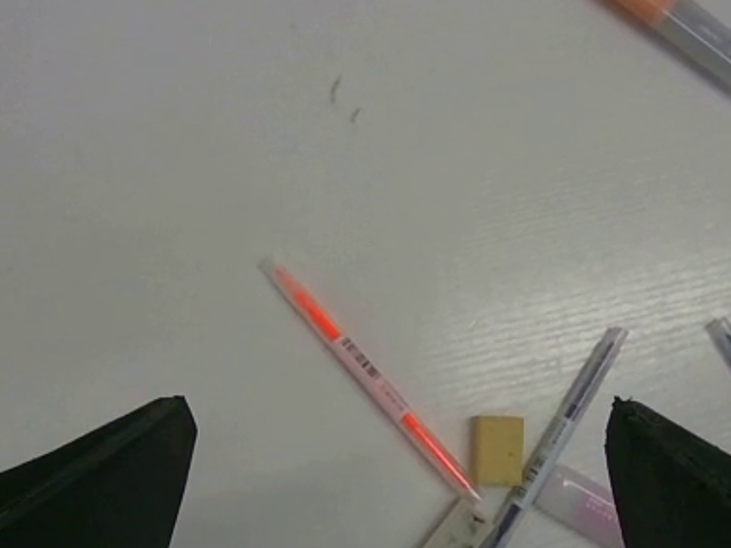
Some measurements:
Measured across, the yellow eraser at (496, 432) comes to 0.024 m.
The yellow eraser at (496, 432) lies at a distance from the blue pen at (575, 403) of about 0.042 m.
